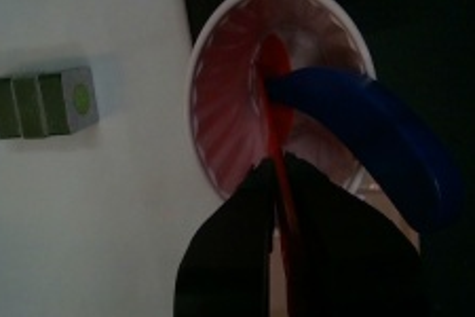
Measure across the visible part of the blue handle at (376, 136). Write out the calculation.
Actual size ≈ 9.7 cm
Opposite edges: (303, 69), (459, 212)
Size in pixels = √((459 - 303)² + (212 - 69)²) = 212 px
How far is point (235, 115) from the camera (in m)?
0.228
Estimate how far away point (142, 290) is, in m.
0.328
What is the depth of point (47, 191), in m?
0.323
